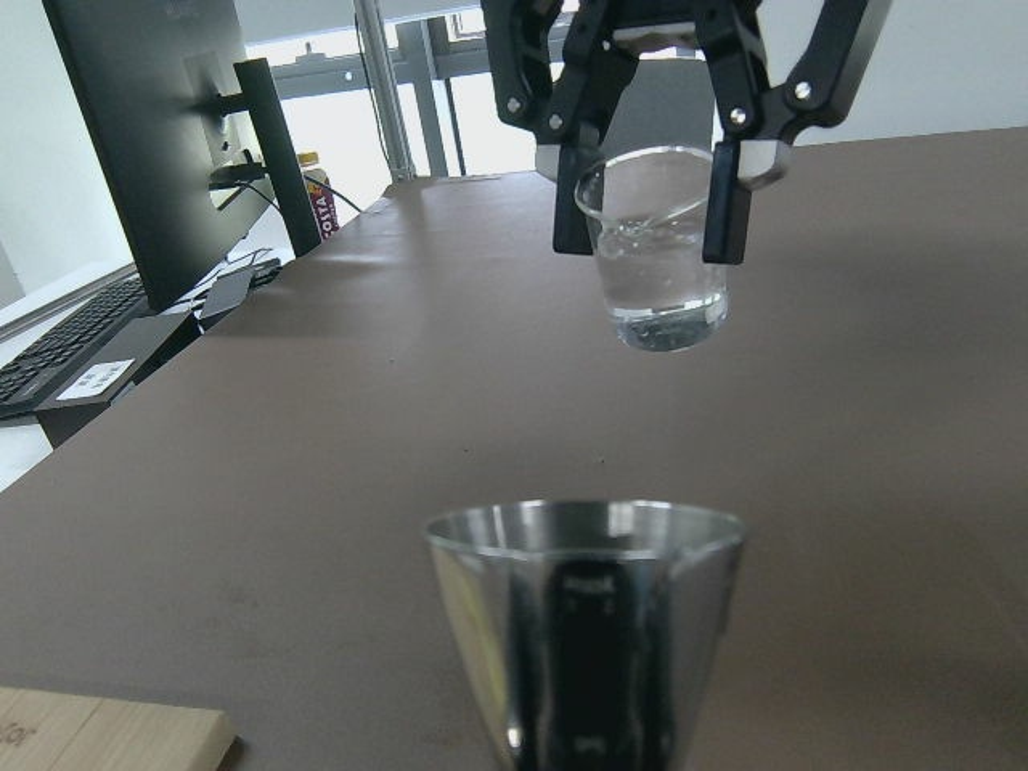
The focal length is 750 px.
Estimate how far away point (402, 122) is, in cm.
122.0
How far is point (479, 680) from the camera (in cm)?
10.4
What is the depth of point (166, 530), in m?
0.48
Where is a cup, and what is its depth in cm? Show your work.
Pixel: (640, 281)
Opposite edges: (639, 149), (665, 350)
Size in the image = √((665 - 639)² + (350 - 149)²) = 203 px
True size ≈ 6.7 cm
Depth = focal length · true size / size in the image = 750 · 6.7 / 203 = 24.8 cm
